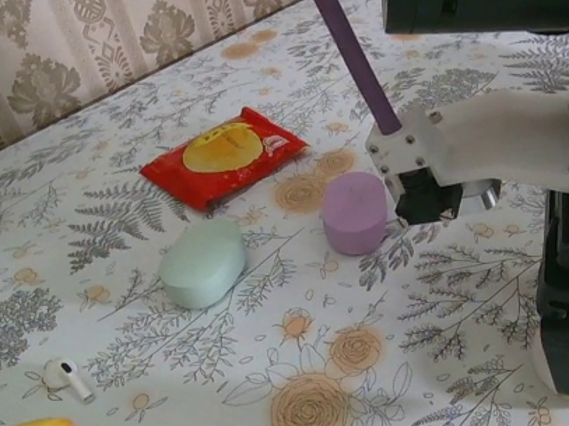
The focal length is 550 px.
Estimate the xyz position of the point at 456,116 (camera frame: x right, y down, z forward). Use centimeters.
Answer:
(6.6, -3.7, 20.7)

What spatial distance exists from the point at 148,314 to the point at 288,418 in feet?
0.38

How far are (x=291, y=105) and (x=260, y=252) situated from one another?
188 millimetres

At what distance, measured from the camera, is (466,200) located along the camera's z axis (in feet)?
0.65

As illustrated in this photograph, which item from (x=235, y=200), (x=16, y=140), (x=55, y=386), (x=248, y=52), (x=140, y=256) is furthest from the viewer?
(x=248, y=52)

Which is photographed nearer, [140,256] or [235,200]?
[140,256]

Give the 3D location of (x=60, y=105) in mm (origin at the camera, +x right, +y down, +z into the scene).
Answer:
(-214, -103, 555)

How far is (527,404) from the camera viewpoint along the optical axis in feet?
0.81

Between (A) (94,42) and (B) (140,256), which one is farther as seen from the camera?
(A) (94,42)

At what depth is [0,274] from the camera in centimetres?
38.4

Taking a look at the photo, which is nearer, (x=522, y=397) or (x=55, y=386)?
(x=522, y=397)

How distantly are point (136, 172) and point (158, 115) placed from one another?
0.291 feet

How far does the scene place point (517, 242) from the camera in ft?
1.07

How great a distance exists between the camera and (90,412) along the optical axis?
0.29 m

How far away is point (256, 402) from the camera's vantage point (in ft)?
0.90

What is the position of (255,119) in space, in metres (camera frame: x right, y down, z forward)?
(-0.023, -0.077, 0.459)

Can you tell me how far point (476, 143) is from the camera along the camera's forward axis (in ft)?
0.62

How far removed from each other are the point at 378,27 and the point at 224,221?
35.8 centimetres

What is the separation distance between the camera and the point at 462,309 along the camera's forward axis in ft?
0.97

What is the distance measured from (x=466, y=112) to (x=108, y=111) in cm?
41.6

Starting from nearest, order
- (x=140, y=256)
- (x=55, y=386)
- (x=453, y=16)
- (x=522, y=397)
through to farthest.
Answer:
(x=453, y=16) → (x=522, y=397) → (x=55, y=386) → (x=140, y=256)

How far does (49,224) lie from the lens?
0.42 metres
